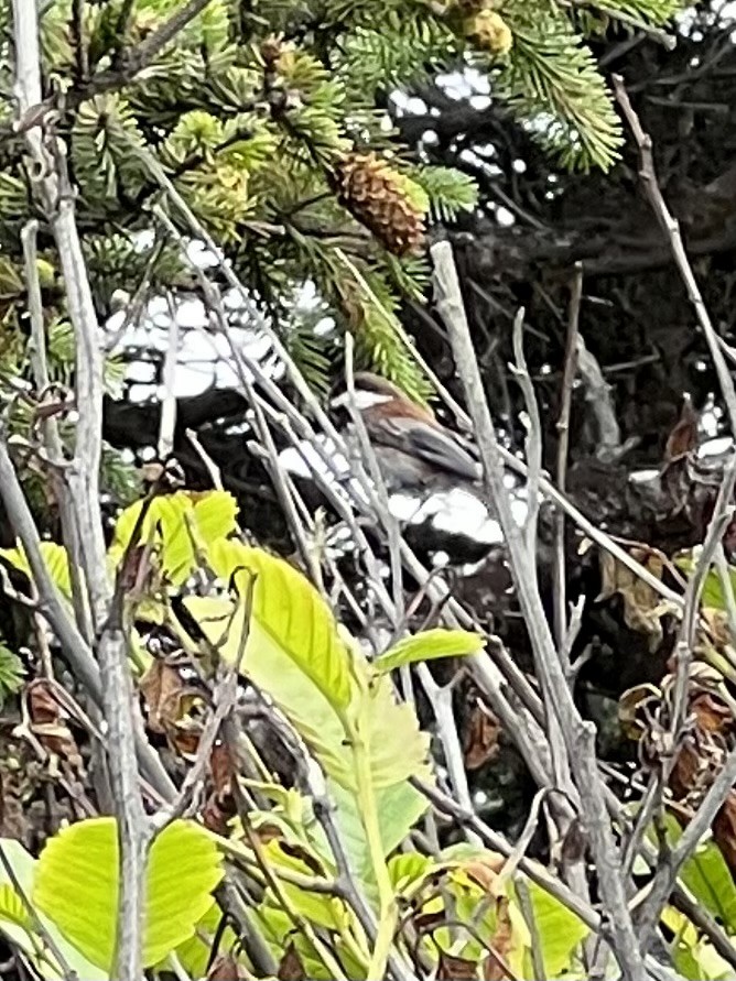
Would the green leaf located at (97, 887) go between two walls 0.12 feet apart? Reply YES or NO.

NO

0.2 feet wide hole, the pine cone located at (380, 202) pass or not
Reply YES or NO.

YES

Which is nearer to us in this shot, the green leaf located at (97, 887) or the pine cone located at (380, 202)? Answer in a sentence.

Looking at the green leaf located at (97, 887) and the pine cone located at (380, 202), the camera sits closer to the green leaf.

